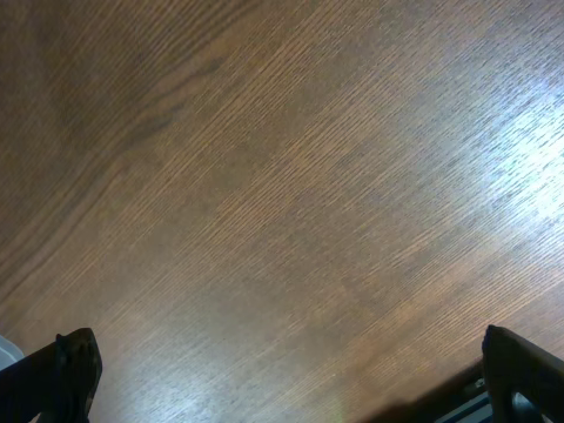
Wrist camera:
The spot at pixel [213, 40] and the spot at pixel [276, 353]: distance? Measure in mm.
247 mm
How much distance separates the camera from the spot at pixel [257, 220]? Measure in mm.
279 mm
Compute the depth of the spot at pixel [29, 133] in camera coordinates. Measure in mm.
263 mm
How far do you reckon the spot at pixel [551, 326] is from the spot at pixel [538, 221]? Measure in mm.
96 mm
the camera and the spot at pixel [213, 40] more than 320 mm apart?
no
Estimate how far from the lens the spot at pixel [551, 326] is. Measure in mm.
302 mm
